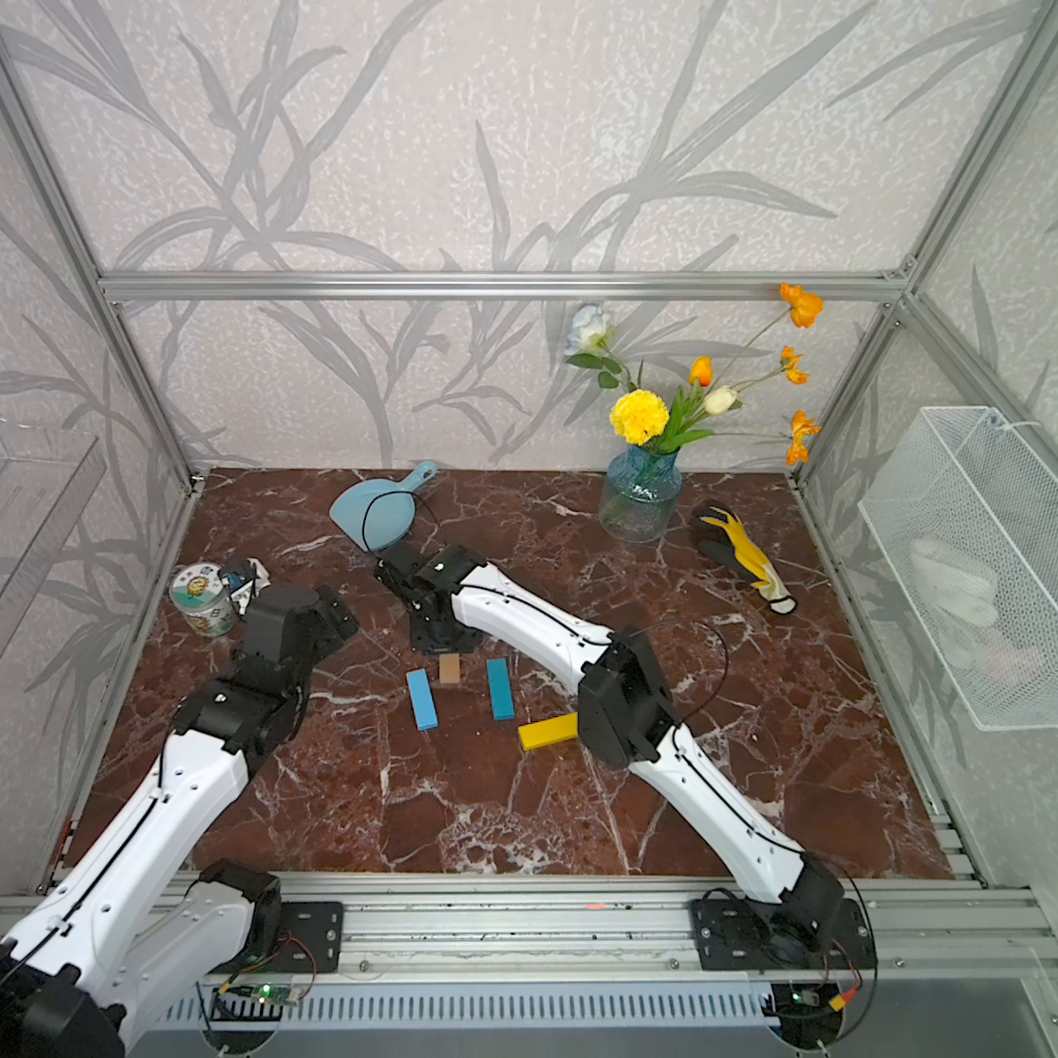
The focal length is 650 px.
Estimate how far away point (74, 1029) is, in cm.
37.8
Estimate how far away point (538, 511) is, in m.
1.185
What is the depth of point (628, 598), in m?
1.063
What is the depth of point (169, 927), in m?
0.565
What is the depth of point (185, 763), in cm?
51.3
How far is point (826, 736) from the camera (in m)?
0.913
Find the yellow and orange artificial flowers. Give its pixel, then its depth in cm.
(642, 414), 89.0 cm
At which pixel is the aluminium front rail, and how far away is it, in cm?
(517, 929), 76.7 cm
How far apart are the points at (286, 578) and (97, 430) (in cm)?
36.8
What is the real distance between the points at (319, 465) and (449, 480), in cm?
26.1
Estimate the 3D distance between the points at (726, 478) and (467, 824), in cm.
79.4
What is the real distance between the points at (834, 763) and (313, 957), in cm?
71.4
